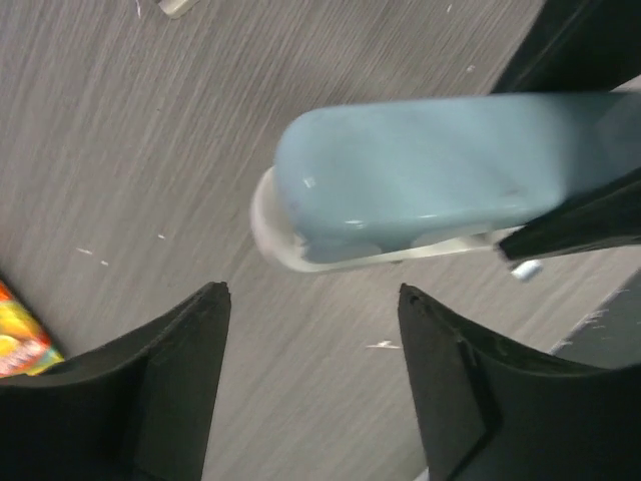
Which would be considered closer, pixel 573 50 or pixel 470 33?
pixel 573 50

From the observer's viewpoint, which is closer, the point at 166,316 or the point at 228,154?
the point at 166,316

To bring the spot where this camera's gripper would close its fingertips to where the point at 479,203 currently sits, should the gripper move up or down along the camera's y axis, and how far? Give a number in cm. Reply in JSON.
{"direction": "up", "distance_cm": 2.6}

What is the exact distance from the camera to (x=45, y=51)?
26.3cm

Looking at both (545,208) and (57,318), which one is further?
(57,318)

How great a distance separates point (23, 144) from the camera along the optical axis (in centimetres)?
28.5

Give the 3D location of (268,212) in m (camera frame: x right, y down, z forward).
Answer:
(-0.011, -0.006, 0.081)

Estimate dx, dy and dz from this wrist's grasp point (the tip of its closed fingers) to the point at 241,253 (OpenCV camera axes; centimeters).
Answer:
(-5.5, -1.1, 14.2)

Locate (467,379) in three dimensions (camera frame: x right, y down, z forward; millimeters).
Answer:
(30, 28, 81)

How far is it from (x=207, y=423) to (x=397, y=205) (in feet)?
0.298

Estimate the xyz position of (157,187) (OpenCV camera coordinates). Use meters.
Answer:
(-0.118, -0.040, 0.283)

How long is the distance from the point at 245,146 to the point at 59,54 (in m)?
0.140

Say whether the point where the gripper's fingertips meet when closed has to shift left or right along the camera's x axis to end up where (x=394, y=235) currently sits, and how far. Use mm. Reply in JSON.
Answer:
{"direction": "right", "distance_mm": 17}

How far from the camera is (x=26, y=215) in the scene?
302 mm

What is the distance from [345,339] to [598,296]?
18.1 centimetres

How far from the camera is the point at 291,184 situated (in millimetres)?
72

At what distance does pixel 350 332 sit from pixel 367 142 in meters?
0.243

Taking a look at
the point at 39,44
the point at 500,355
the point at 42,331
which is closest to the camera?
the point at 500,355

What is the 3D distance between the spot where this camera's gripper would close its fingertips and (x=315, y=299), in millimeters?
149

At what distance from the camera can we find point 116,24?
25.3cm

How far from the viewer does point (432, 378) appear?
10.5 centimetres

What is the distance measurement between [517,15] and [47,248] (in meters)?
0.368

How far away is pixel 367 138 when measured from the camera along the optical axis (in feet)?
0.245

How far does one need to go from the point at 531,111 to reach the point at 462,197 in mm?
29

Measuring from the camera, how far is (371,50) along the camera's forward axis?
0.241 m

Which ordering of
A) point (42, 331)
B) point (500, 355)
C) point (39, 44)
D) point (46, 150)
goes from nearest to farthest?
point (500, 355)
point (39, 44)
point (46, 150)
point (42, 331)

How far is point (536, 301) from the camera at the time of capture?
0.908ft
